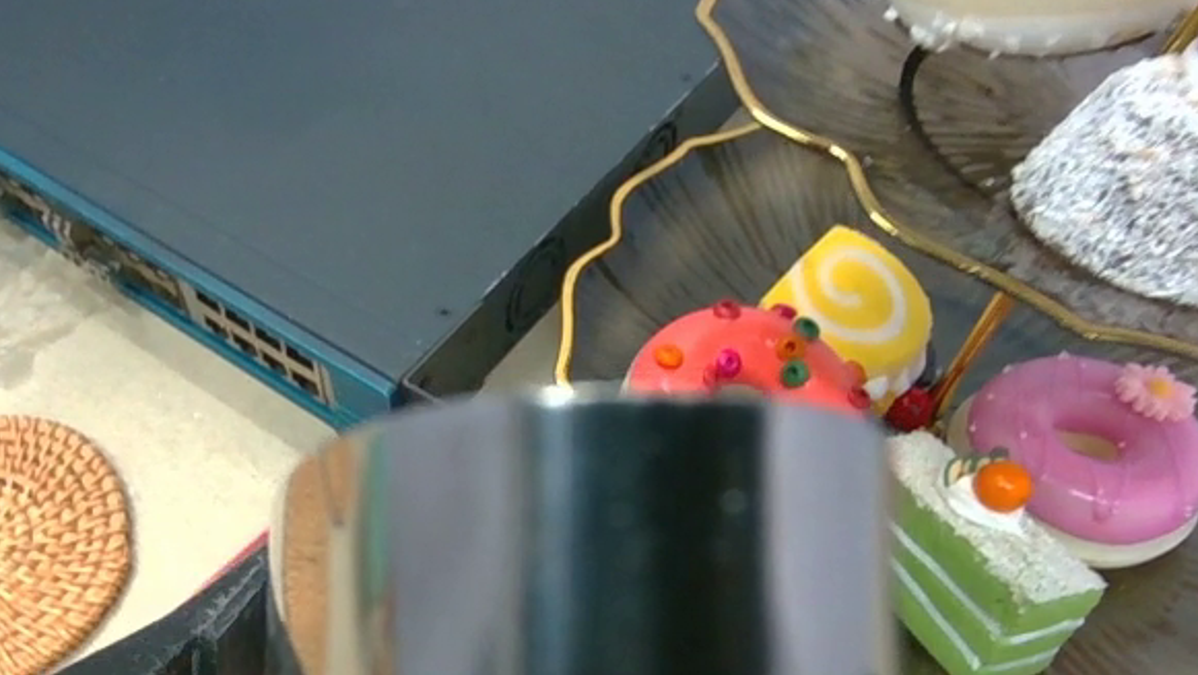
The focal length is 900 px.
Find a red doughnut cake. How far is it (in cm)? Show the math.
Location: (728, 347)
Edges: (648, 343), (857, 363)
Size in the image = √((857 - 648)² + (363 - 343)²) = 210 px
Physical size ≈ 5.9 cm
Depth = focal length · physical size / size in the image = 900 · 5.9 / 210 = 25.3 cm
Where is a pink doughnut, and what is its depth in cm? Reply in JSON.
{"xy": [1122, 471], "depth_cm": 24.6}
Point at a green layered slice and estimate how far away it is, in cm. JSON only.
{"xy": [994, 591], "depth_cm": 21.6}
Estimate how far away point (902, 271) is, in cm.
28.1
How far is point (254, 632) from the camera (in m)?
0.116
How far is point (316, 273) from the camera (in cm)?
28.5
